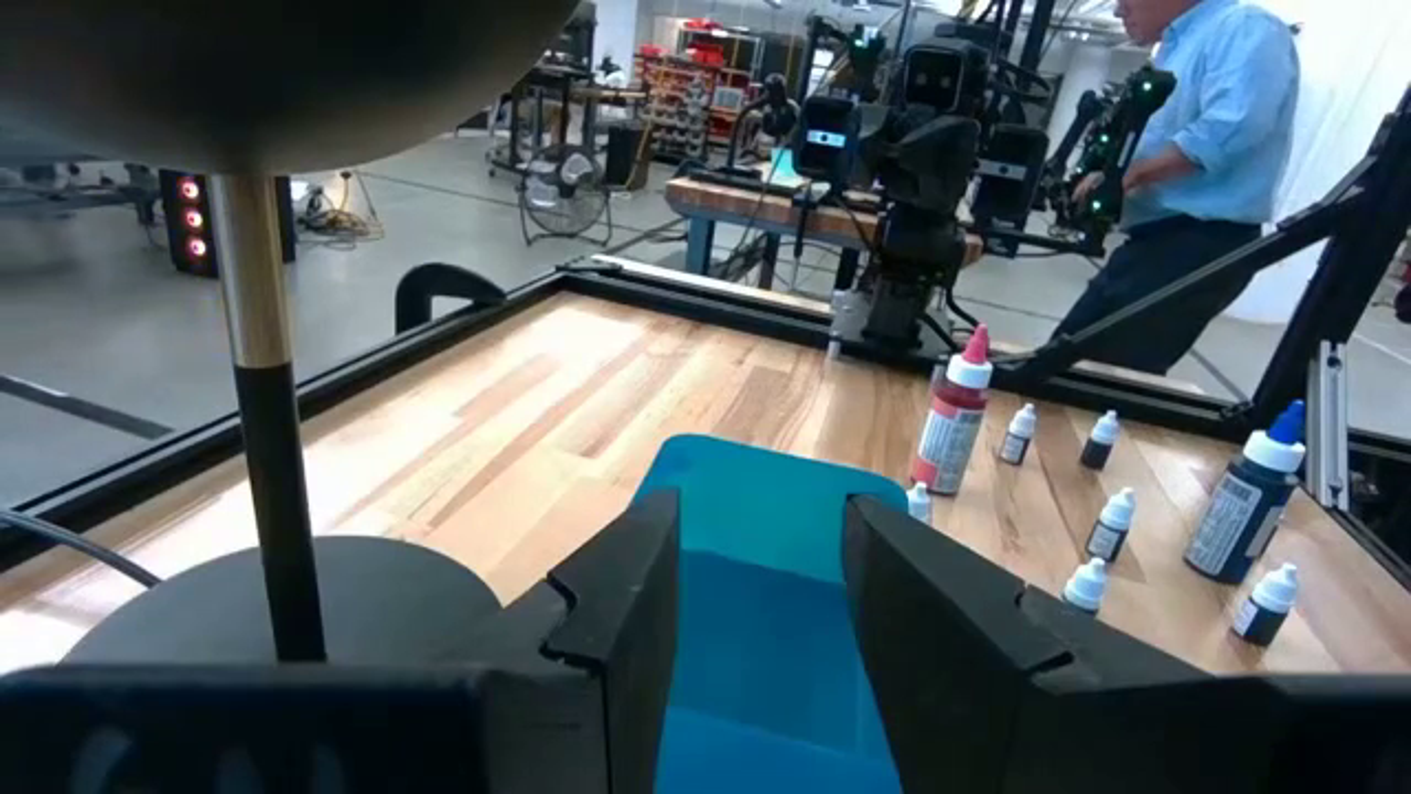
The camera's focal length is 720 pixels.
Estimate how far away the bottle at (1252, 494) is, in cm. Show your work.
Physical span ≈ 12.3 cm
Endpoints: (1211, 577), (1298, 402)
Span in the image = √((1298 - 1211)² + (577 - 402)²) = 195 px
Depth = focal length × physical span / span in the image = 720 × 12.3 / 195 = 45.4 cm
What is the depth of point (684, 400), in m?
0.592
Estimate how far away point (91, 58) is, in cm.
13.4
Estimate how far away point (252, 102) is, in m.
0.150
